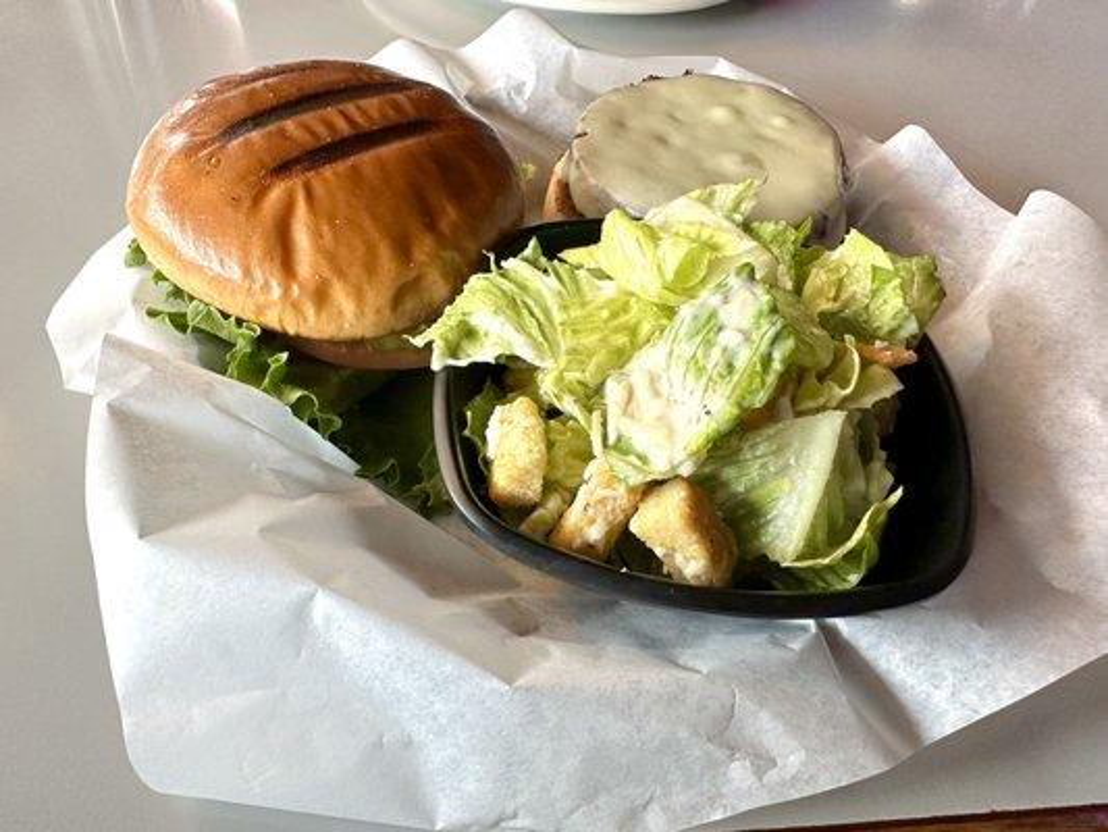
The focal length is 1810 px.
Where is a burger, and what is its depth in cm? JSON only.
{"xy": [323, 244], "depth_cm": 51.3}
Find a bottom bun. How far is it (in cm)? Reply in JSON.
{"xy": [362, 354], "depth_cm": 52.7}
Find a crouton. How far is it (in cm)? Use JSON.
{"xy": [516, 454], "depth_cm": 47.1}
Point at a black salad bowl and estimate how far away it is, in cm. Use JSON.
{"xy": [905, 537], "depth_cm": 48.1}
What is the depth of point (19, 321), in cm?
57.7
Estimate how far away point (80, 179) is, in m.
0.654
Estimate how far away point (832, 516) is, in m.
0.465
